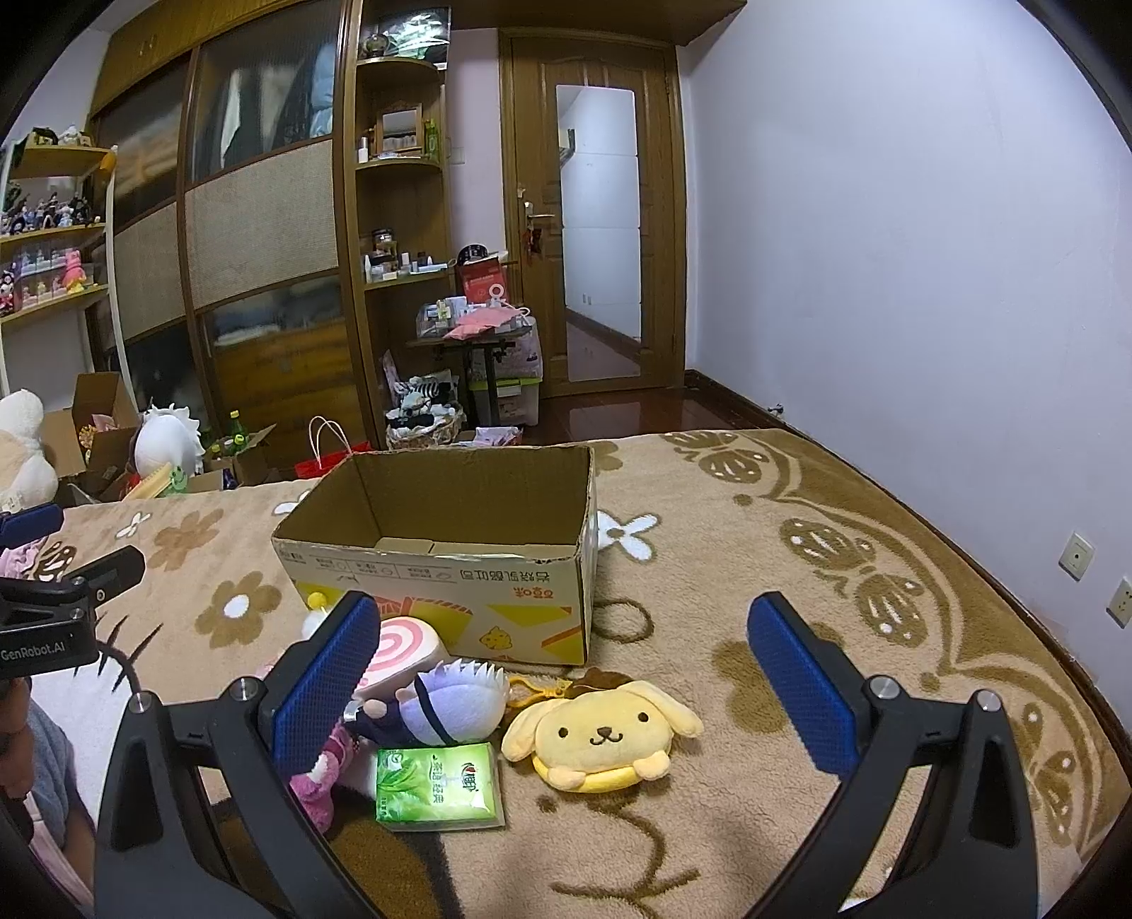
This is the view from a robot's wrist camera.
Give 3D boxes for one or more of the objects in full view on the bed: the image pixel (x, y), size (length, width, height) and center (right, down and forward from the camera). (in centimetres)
1. yellow dog plush: [621, 736]; [11.8, 5.9, 4.5]; [2.2, 17.4, 22.4] cm
2. purple hair plush doll: [460, 702]; [11.0, 3.4, 6.7]; [-8.4, 16.7, 22.7] cm

